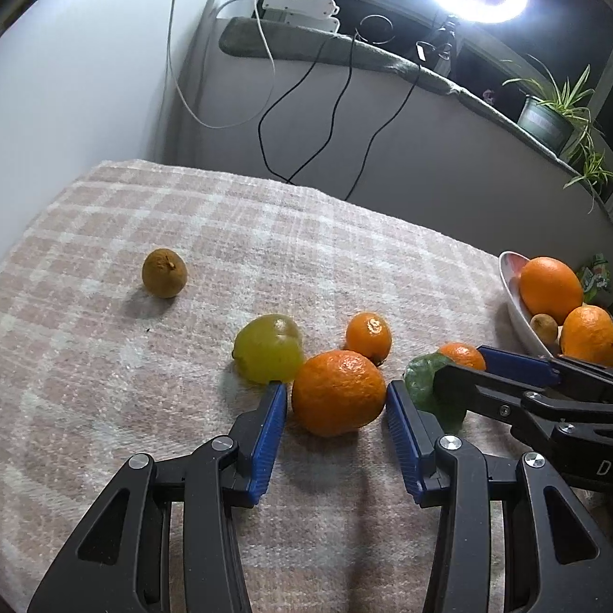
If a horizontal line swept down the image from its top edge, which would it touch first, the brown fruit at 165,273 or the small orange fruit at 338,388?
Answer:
The brown fruit.
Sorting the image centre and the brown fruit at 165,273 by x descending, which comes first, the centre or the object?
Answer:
The centre.
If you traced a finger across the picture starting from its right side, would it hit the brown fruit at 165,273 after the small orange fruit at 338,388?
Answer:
Yes.
